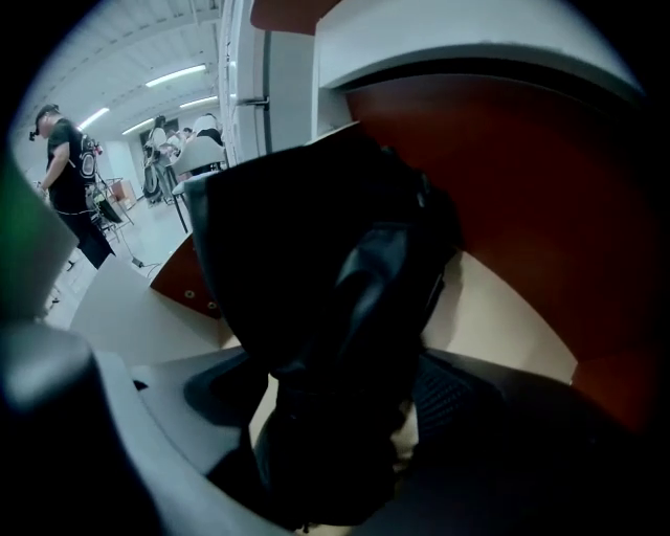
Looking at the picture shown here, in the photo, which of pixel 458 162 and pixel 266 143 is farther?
pixel 266 143

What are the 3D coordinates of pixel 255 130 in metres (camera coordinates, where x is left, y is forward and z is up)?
(0.150, 0.218, 0.256)

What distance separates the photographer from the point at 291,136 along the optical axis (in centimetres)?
25.7

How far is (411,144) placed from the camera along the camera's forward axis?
0.10 metres

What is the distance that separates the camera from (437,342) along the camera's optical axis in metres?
0.10

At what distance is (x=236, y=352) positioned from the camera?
0.289ft

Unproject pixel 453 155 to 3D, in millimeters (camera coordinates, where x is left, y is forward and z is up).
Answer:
(-79, 79, 76)

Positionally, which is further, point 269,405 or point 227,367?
point 269,405

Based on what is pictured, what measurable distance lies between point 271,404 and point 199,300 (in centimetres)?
13.9

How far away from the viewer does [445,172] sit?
93 mm

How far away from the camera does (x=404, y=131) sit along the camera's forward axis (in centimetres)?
9.3

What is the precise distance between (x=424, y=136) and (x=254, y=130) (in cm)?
29.6

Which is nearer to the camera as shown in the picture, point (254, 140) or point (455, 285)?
point (455, 285)

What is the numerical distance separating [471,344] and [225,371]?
0.16 metres

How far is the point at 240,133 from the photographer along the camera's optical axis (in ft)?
0.68

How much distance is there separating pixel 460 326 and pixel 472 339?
14 mm

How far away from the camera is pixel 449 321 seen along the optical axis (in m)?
0.10
